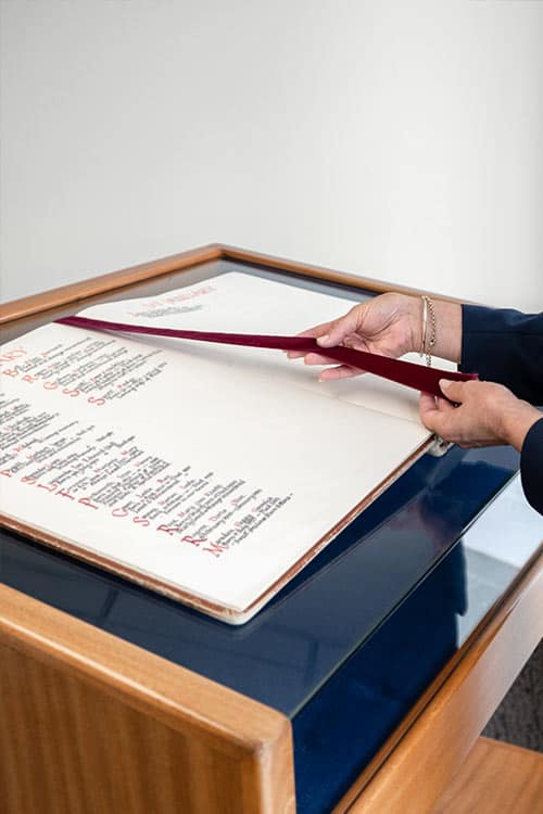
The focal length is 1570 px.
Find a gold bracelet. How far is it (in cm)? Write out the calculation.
Position in the image: (431, 338)
Opposite edges: (428, 296), (428, 366)
Apparent size = 366 - 296 = 70 px
True size ≈ 6.9 cm
Depth = focal length · true size / apparent size = 1570 · 6.9 / 70 = 154.8 cm
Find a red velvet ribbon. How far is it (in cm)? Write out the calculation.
Position in the image: (294, 343)
Opposite edges: (57, 320), (477, 376)
Apparent size = √((477 - 57)² + (376 - 320)²) = 424 px
True size ≈ 38.7 cm
Depth = focal length · true size / apparent size = 1570 · 38.7 / 424 = 143.3 cm
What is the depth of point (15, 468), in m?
1.28
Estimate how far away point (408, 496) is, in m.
1.30
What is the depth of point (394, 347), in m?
1.54
